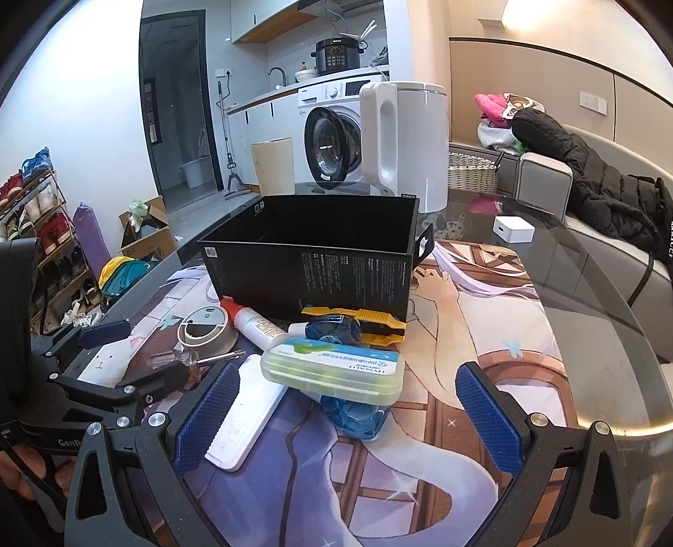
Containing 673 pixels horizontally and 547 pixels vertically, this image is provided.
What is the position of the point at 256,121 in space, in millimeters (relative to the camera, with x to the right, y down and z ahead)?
(-660, -1245, 1810)

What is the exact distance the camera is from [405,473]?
10.6cm

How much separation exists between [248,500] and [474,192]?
631 mm

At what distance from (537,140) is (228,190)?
8.050 feet

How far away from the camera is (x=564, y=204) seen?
0.566m

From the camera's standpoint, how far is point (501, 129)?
2.934ft

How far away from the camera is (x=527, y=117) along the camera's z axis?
67.3 cm

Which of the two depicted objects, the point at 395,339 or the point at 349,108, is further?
the point at 349,108

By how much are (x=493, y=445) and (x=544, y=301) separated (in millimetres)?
215

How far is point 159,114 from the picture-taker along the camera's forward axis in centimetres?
300.4

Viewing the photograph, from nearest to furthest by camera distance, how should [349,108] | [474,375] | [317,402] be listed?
[474,375] → [317,402] → [349,108]

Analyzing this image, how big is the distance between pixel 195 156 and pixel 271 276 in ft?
13.792

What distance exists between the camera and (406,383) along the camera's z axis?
0.157m

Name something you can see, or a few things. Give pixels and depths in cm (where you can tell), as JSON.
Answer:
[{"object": "orange-handled screwdriver", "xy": [195, 361], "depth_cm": 16.9}, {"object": "open black box", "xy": [319, 260], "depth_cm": 17.3}, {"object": "grey round holder", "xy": [205, 330], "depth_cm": 19.0}, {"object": "red cap", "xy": [230, 306], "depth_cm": 21.4}, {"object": "black jacket", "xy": [610, 195]}, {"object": "small white cube", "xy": [513, 228], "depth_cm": 30.2}]

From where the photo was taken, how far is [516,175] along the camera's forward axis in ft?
3.003

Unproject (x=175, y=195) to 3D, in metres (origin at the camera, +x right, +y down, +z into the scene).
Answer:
(-2.081, -1.042, 2.838)

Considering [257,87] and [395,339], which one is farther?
[257,87]

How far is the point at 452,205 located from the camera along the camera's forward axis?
435 millimetres
